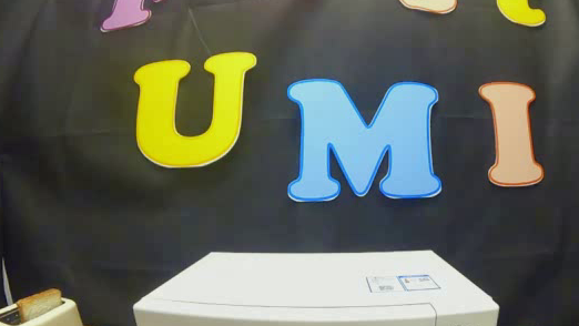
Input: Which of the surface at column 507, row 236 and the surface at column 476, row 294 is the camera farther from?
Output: the surface at column 507, row 236
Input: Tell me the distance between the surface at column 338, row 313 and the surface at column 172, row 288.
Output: 21.1 centimetres
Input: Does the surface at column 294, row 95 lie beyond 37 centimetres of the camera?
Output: yep
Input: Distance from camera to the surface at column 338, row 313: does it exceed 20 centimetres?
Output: yep
